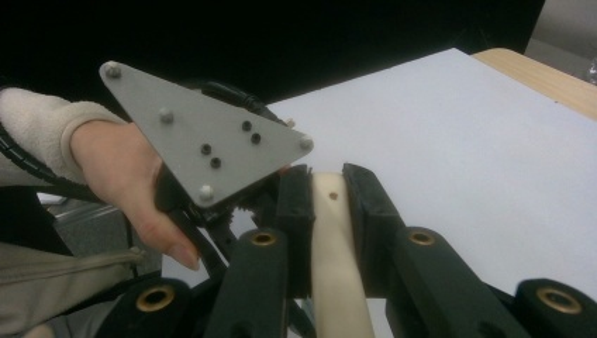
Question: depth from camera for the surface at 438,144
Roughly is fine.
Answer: Around 36 cm

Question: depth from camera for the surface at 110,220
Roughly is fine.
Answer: Around 132 cm

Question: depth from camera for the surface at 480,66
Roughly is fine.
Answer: Around 46 cm

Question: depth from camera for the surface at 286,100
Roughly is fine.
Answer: Around 48 cm

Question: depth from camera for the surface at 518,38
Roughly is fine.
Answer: Around 120 cm

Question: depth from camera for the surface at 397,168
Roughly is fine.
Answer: Around 34 cm

